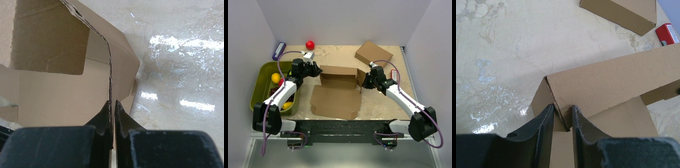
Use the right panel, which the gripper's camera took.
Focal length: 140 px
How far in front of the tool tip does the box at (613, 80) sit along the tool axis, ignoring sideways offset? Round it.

4 centimetres

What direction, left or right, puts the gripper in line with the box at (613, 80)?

right

